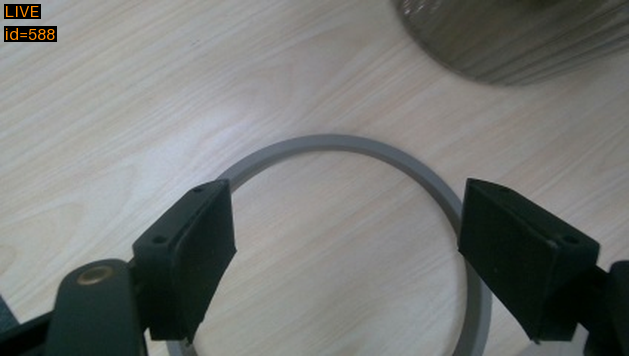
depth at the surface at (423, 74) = 22.6 cm
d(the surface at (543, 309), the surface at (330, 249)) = 15.8 cm
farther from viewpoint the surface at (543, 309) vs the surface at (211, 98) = the surface at (211, 98)
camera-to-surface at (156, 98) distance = 21.5 cm
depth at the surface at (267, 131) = 21.9 cm
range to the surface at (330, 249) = 21.9 cm
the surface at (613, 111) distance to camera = 23.2 cm
